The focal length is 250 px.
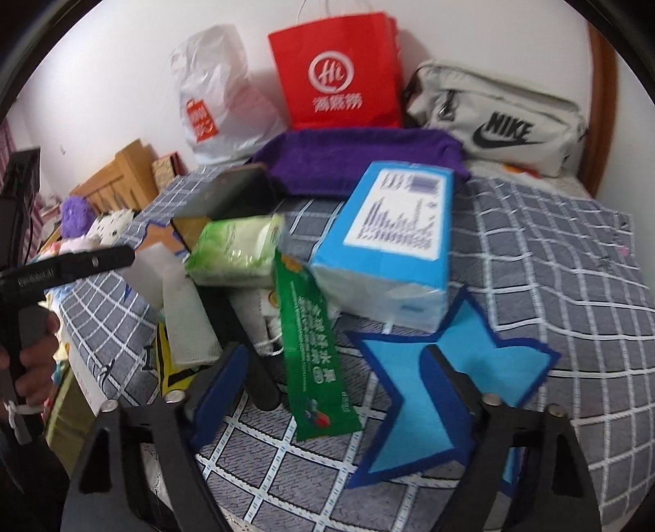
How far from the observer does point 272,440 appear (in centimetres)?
14.0

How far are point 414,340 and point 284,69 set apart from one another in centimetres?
51.7

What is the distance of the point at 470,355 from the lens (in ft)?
0.507

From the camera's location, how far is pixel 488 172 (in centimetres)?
32.5

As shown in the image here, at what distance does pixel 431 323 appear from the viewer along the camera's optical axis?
16.6cm

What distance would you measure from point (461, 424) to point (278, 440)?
0.125m

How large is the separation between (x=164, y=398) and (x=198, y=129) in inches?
22.19

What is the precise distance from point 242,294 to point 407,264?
120 millimetres

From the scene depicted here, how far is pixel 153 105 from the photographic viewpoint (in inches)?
22.23

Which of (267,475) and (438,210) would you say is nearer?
(267,475)

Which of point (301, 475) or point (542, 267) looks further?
point (542, 267)

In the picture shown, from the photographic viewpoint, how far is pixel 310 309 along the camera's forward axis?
0.536 ft

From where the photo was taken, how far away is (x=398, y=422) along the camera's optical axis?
136 mm

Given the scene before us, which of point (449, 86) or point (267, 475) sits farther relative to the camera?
point (449, 86)

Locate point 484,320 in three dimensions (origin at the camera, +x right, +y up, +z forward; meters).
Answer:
(0.119, -0.033, 0.171)

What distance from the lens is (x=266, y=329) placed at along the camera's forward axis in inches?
6.77

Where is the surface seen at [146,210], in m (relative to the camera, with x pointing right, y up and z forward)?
(-0.406, 0.150, 0.427)

